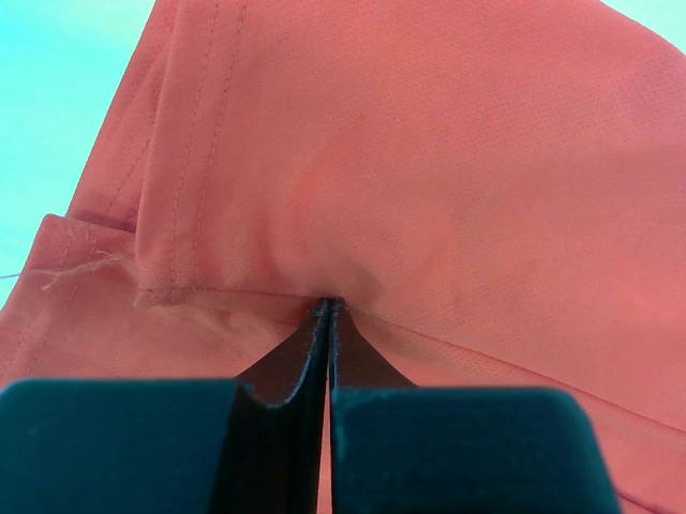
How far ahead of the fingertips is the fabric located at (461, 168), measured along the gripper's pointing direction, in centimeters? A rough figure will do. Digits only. 3
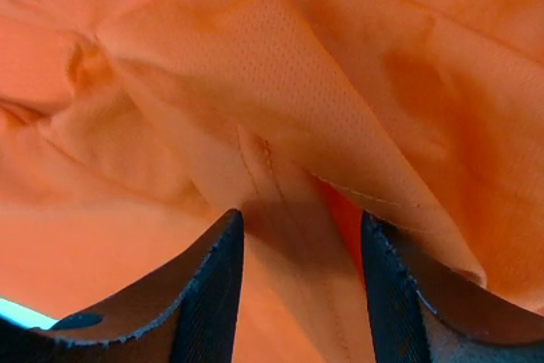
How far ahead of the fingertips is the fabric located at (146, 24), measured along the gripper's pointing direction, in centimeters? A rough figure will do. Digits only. 4
